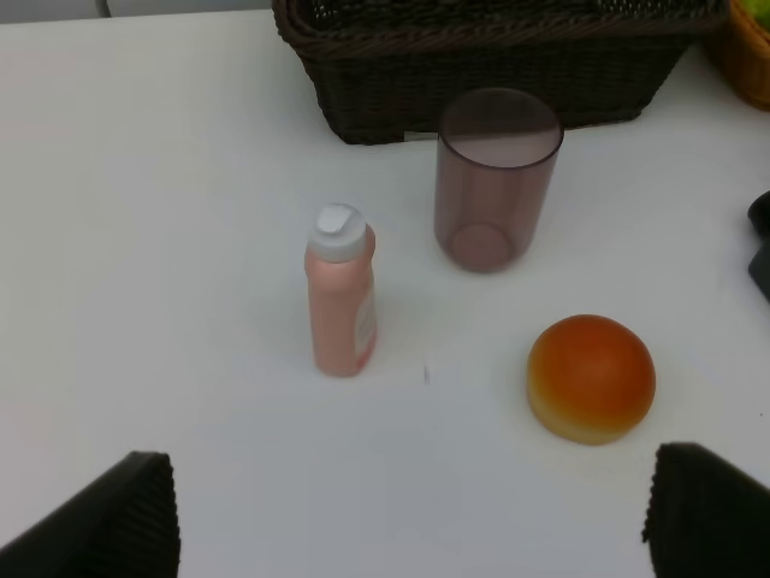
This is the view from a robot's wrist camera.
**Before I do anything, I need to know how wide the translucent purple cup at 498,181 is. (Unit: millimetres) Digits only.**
63

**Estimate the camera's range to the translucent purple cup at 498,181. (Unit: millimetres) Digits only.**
385

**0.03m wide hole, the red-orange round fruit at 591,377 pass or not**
no

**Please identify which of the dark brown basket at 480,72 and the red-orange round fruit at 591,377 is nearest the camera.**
red-orange round fruit

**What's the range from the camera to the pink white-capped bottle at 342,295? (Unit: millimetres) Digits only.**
352

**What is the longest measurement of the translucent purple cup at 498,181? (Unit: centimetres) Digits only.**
11.2

